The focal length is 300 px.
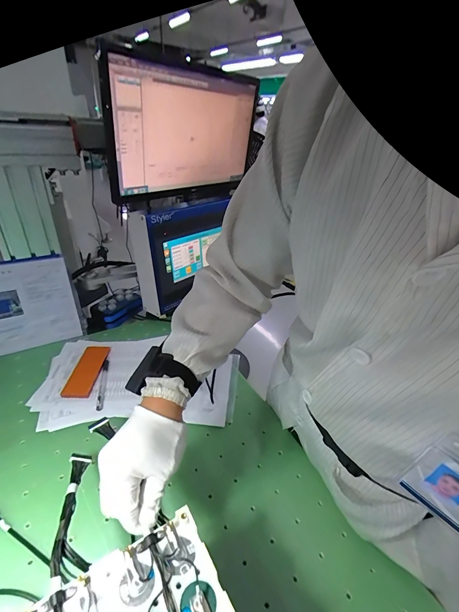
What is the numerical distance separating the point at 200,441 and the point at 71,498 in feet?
0.80

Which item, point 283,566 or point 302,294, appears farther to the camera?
point 283,566

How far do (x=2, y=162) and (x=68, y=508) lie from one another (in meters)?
0.59

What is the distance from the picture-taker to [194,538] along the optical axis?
1.013ft

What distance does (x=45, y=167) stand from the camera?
588 millimetres

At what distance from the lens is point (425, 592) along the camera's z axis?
1.306 feet

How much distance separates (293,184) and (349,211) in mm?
57

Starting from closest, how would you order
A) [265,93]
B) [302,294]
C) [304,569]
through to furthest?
[302,294] → [304,569] → [265,93]

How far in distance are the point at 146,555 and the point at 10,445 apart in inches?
15.10

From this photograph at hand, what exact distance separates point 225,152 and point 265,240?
0.57 meters

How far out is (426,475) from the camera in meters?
0.23

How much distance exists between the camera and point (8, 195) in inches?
28.15

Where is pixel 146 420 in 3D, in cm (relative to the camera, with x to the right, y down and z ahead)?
(-9.3, 12.9, 33.4)

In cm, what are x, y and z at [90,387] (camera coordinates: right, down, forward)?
(-29.5, 17.4, 63.0)

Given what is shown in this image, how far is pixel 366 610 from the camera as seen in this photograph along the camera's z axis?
0.39 meters

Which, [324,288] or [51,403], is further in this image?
[51,403]

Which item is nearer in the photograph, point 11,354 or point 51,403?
point 51,403

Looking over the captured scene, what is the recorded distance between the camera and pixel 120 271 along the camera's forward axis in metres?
0.88

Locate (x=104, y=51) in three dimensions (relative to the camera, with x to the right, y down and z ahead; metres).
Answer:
(-0.198, -0.402, 0.469)

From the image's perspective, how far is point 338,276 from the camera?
269 millimetres

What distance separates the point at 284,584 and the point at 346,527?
0.418 ft

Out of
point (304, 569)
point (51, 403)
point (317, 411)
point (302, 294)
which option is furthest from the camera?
point (51, 403)

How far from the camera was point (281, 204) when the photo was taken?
0.30m
